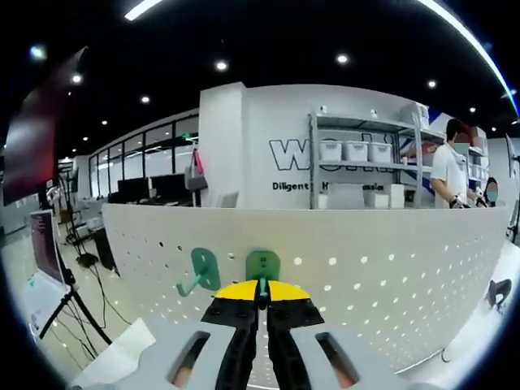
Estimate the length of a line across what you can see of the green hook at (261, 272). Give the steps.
Actual size ≈ 2.5 cm
Edge pixels: (246, 272), (279, 273)
Apparent size = √((279 − 246)² + (273 − 272)²) = 33 px
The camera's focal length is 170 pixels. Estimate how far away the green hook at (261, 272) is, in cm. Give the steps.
Distance from the camera = focal length × actual size ÷ apparent size = 170 × 2.5 ÷ 33 = 12.9 cm
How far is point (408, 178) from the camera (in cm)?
204.2
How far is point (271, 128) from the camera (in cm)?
243.7
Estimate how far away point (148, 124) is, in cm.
333.4
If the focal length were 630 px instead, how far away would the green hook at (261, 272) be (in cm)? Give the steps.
Distance from the camera = focal length × actual size ÷ apparent size = 630 × 2.5 ÷ 33 = 47.7 cm
